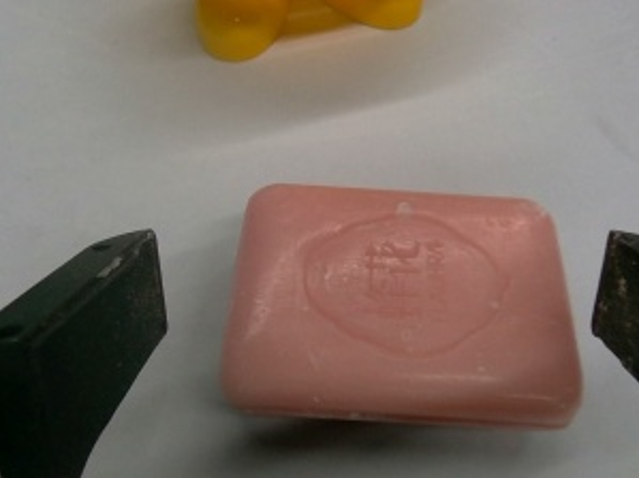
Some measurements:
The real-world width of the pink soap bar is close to 2.0 in.
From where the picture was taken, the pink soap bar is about 3.8 in away.
